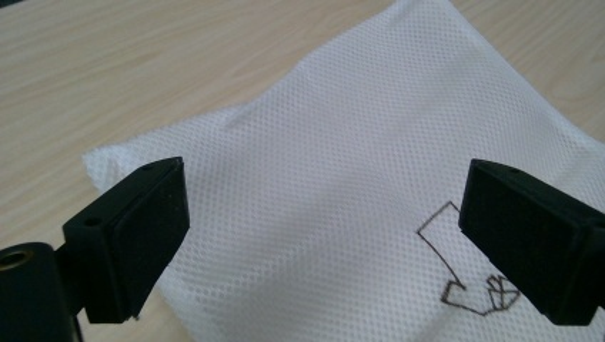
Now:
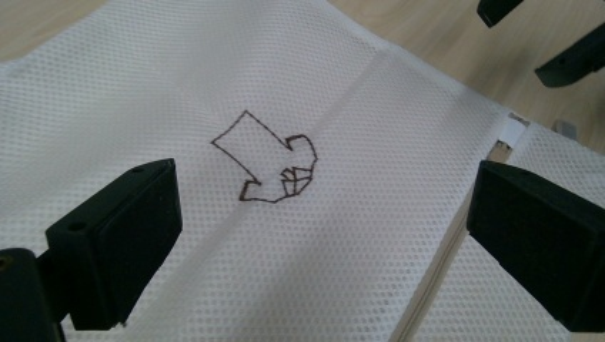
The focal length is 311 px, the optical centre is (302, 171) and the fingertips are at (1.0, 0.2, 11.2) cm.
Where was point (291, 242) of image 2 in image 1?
out of view
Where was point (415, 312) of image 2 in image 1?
out of view
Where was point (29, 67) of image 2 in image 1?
[244, 120]
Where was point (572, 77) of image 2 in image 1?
out of view
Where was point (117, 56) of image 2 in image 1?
[319, 121]
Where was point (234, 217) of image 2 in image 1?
[438, 321]
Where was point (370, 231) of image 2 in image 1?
out of view
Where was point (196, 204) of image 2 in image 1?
[398, 297]
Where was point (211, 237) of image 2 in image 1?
[416, 338]
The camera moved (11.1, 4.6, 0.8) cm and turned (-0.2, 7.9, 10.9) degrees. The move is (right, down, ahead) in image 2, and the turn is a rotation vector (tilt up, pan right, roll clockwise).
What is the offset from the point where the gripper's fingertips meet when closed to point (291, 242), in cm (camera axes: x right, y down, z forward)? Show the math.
Same point in image 1: out of view, so can't triangulate
Depth ≈ 18.1 cm
Right of the camera = (x - centre x) × depth / focal length = (291 - 302) × 18.1 / 311 = -0.6 cm
Down from the camera = (y - centre y) × depth / focal length = (242 - 171) × 18.1 / 311 = 4.1 cm
Offset = (right, down, depth) - fingertips = (-0.6, 4.1, 18.1) - (1.0, 0.2, 11.2) = (-1.6, 3.9, 6.9) cm
Would closing now pinch that exact spot? no
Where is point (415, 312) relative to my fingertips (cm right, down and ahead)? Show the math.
Same point in image 1: out of view, so can't triangulate
Depth ≈ 17.1 cm
Right of the camera ≈ 6.3 cm
Down from the camera ≈ 7.9 cm
Offset = (right, down, depth) - fingertips = (6.3, 7.9, 17.1) - (1.0, 0.2, 11.2) = (5.3, 7.7, 5.9) cm
Would closing now pinch that exact spot? no
